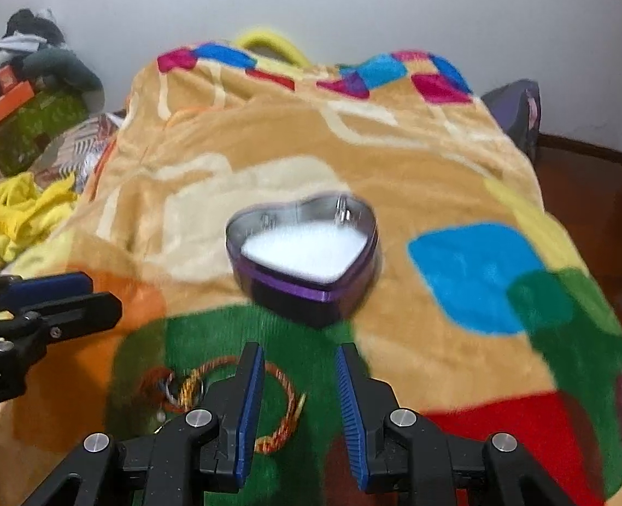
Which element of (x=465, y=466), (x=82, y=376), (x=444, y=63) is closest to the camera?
(x=465, y=466)

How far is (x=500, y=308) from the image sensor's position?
185mm

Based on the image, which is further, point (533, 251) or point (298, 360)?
point (533, 251)

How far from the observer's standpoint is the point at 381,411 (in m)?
0.083

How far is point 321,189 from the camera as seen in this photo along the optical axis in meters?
0.296

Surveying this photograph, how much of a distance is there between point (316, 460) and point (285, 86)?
0.649m

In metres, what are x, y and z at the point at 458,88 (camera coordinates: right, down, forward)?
(0.307, -0.341, 0.594)

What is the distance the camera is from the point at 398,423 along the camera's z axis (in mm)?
75

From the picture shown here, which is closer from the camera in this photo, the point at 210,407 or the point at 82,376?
the point at 210,407

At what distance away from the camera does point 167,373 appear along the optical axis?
0.175m

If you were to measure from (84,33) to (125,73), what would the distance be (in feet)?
1.141

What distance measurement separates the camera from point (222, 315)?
0.207 metres

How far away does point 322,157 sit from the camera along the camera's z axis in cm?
32.2

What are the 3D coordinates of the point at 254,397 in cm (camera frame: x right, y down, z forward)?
(-1.6, 4.1, 8.9)

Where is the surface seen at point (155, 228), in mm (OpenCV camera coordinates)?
(-139, -23, 280)

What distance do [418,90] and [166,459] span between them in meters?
0.714

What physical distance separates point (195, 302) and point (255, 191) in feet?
0.422

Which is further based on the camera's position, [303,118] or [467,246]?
[303,118]

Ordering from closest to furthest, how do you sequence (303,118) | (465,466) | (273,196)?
1. (465,466)
2. (273,196)
3. (303,118)

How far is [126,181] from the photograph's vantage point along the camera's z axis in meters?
0.325

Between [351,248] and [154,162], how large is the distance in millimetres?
274

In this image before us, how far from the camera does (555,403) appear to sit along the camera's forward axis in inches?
5.23

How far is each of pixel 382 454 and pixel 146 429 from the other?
141 mm
